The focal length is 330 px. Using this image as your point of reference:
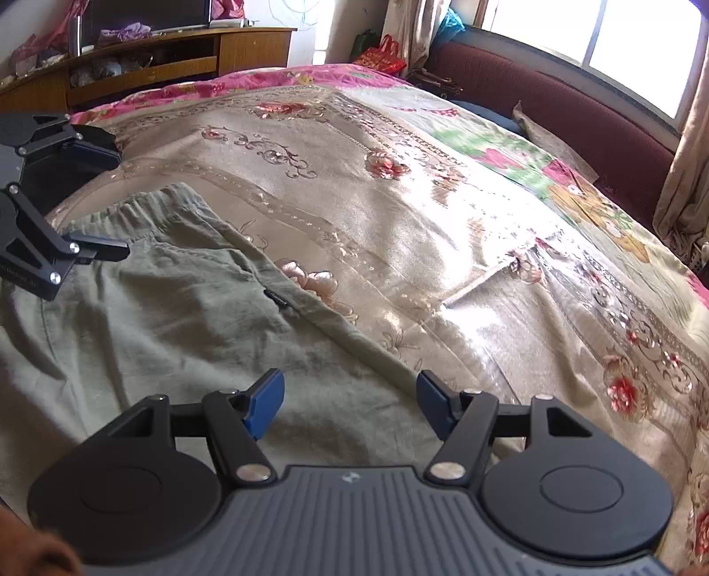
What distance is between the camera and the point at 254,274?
0.821 ft

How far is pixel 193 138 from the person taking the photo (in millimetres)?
370

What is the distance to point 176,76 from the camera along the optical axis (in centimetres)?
91.2

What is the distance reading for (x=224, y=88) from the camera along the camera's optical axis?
662 mm

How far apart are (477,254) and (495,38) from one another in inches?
78.36

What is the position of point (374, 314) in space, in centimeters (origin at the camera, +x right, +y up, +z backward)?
(2.0, -1.3, -25.3)

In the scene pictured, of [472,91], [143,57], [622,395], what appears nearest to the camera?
[622,395]

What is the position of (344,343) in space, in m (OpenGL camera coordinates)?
(-0.003, -0.031, -0.226)

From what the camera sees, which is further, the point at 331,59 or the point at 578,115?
the point at 331,59

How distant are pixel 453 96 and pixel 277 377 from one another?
73.33 inches

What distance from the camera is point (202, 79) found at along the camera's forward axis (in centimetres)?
100.7

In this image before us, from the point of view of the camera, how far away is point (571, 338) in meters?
0.279

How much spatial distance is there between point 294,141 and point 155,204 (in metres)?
0.239

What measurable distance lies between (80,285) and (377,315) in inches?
9.76

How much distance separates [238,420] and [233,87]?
2.828ft

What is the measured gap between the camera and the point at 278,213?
0.320 m

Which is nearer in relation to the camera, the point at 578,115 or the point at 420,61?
the point at 578,115

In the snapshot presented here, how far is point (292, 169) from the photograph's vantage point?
15.06 inches

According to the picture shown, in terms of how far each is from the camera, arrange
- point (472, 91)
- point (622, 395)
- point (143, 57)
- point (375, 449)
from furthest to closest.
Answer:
point (472, 91) > point (143, 57) > point (622, 395) > point (375, 449)

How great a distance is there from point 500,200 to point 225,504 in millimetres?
496

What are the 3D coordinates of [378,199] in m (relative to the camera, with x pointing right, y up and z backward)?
(0.034, 0.114, -0.369)

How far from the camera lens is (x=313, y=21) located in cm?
150.7

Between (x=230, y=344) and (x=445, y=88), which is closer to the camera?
(x=230, y=344)
